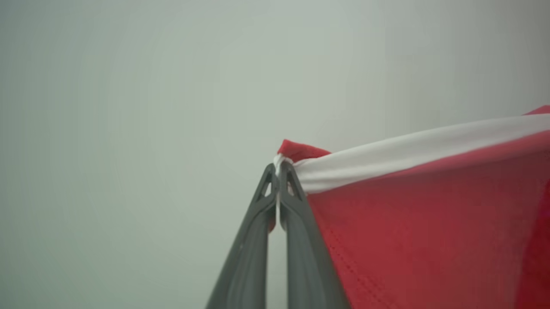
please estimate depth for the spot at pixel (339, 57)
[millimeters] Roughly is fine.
593 mm
